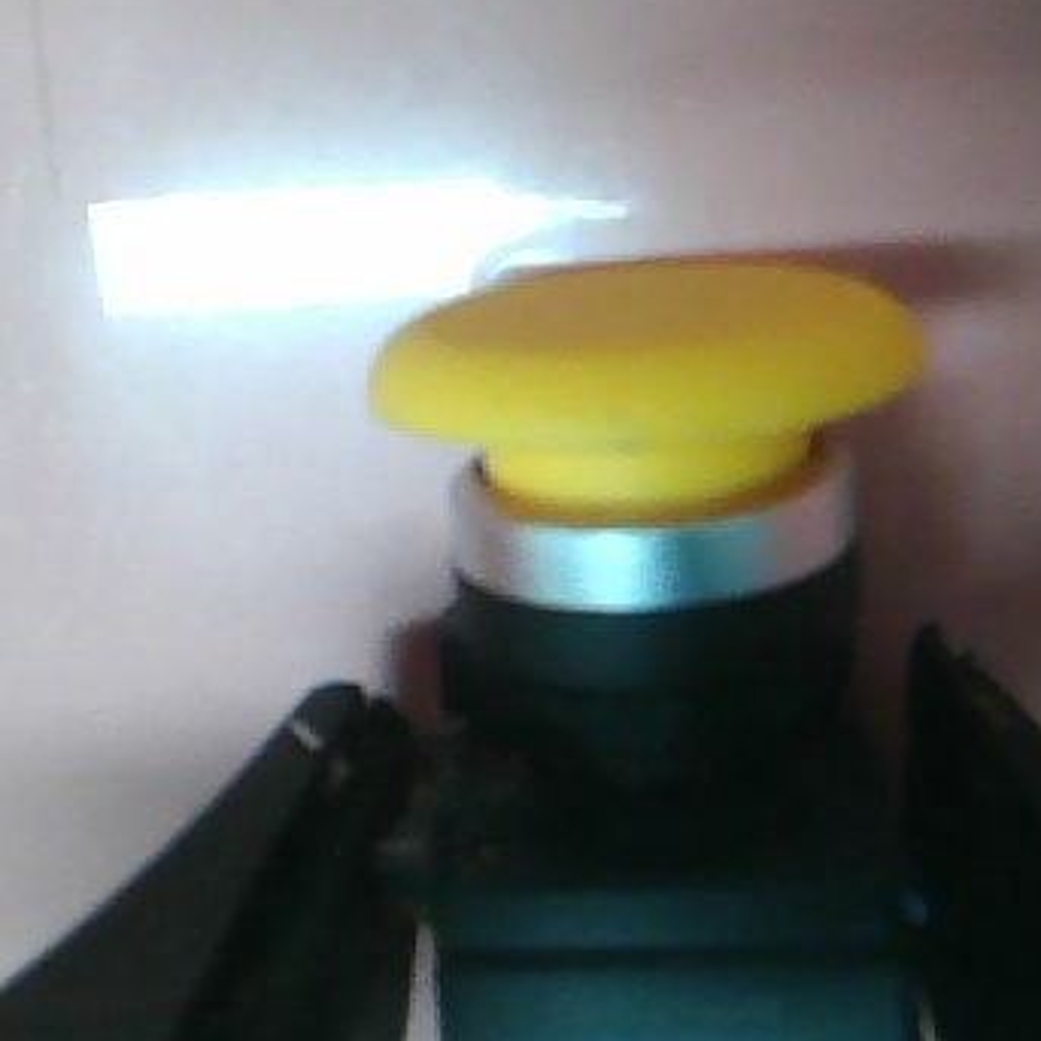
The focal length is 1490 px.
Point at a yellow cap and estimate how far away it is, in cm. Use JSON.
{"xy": [626, 386], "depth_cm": 9.4}
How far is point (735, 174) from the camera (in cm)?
12.4
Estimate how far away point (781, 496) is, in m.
0.100
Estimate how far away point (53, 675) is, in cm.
13.6
